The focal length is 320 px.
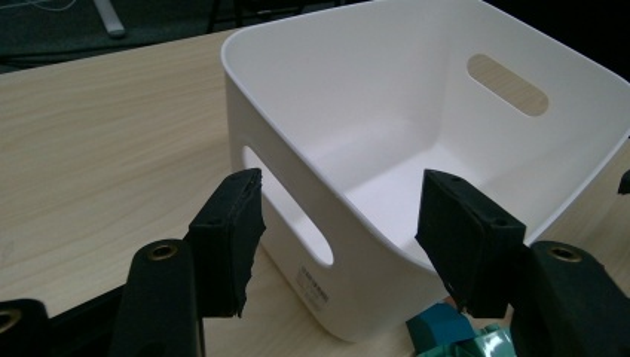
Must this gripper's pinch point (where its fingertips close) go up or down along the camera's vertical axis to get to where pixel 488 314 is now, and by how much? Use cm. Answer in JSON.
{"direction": "down", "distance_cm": 2.6}

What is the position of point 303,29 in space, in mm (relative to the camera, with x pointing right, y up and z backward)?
(-6, 100, -216)

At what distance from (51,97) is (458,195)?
1.318ft

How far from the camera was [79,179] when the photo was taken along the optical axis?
0.904ft

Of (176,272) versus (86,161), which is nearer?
(176,272)

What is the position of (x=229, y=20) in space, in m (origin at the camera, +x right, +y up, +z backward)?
(-0.370, 0.694, -1.413)

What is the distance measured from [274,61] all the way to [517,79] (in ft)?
1.514

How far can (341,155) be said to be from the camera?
0.338m

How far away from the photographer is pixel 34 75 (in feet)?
1.121

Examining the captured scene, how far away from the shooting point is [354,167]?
1.086 feet

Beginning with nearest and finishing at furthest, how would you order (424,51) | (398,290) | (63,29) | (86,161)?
(398,290), (86,161), (424,51), (63,29)

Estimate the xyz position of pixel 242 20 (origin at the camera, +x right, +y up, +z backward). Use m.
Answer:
(-0.241, 0.539, -1.096)

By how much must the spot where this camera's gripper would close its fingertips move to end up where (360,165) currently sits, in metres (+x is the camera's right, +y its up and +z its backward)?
(0.038, 0.019, -0.222)

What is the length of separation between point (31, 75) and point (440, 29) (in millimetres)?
426

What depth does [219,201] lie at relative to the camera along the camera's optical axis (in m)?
0.081

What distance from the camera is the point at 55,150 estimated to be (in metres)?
0.289

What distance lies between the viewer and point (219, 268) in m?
0.073

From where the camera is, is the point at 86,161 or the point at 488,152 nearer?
the point at 86,161

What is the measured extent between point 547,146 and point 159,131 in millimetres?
367

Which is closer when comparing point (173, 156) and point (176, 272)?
point (176, 272)

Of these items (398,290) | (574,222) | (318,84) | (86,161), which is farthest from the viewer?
(574,222)

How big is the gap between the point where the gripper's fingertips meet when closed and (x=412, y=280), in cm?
4.5

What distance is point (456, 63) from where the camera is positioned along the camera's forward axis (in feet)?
1.054

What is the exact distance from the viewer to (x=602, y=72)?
24.0 centimetres

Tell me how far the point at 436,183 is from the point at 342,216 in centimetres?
4.7

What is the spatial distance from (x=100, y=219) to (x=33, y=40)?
5.269 feet

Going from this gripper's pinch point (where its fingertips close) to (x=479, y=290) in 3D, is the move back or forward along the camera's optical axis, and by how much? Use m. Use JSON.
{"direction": "back", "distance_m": 0.039}
